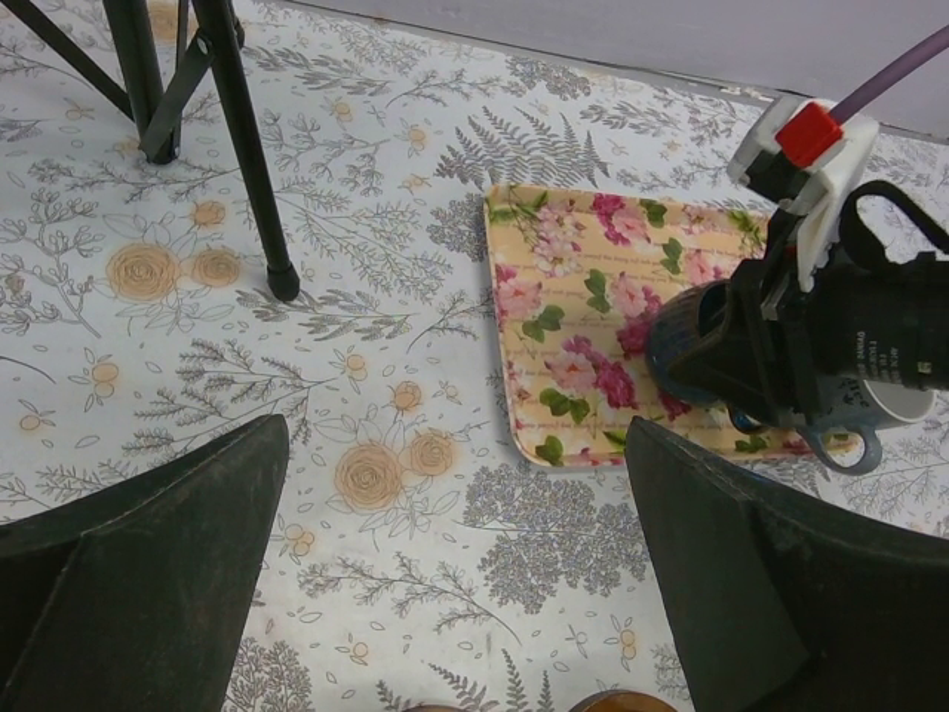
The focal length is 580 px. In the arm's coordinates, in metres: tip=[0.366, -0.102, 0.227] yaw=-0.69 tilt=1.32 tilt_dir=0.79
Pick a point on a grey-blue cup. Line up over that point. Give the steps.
Grey-blue cup: pixel (862, 407)
Going straight down, the gripper lands at: (344, 536)
Gap right in the picture ≈ 0.311 m
Gap up in the picture ≈ 0.083 m
Picture right, in the arm's axes = (cos(yaw), sin(yaw)) = (cos(-0.69), sin(-0.69)) = (0.771, -0.637)
Picture up, in the arm's axes = (-sin(yaw), cos(yaw)) = (0.637, 0.771)
Move = gap right · picture right + gap up · picture up = 0.311 · (0.771, -0.637) + 0.083 · (0.637, 0.771) = (0.293, -0.134) m
Target = tip + move = (0.366, -0.102) + (0.293, -0.134) = (0.659, -0.236) m
Distance to move = √(0.293² + (-0.134)²) = 0.322 m
Already lined up (within 0.02 m)? 0.322 ≥ 0.02, so no
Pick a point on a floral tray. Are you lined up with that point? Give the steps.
Floral tray: pixel (587, 266)
Going straight down, the gripper lands at: (344, 536)
Gap right in the picture ≈ 0.164 m
Gap up in the picture ≈ 0.205 m
Picture right, in the arm's axes = (cos(yaw), sin(yaw)) = (cos(-0.69), sin(-0.69)) = (0.771, -0.637)
Picture up, in the arm's axes = (-sin(yaw), cos(yaw)) = (0.637, 0.771)
Move = gap right · picture right + gap up · picture up = 0.164 · (0.771, -0.637) + 0.205 · (0.637, 0.771) = (0.257, 0.054) m
Target = tip + move = (0.366, -0.102) + (0.257, 0.054) = (0.623, -0.048) m
Distance to move = √(0.257² + 0.054²) = 0.263 m
Lined up (within 0.02 m)? 0.263 ≥ 0.02, so no
